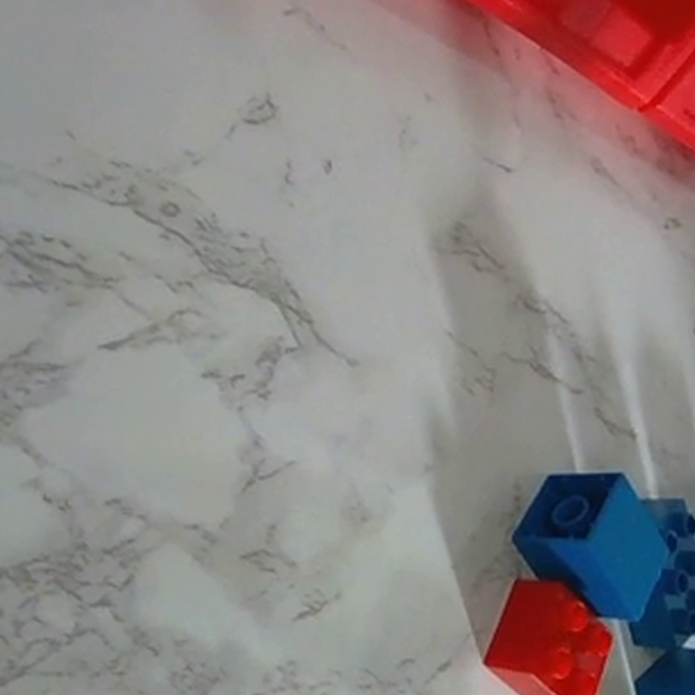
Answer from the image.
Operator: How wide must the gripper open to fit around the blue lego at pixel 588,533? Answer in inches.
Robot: 1.9in
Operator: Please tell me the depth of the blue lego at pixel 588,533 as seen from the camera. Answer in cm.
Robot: 28.8cm
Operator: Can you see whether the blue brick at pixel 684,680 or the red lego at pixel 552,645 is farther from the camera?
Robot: The blue brick
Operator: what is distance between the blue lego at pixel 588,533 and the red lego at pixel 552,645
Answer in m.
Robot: 0.037m
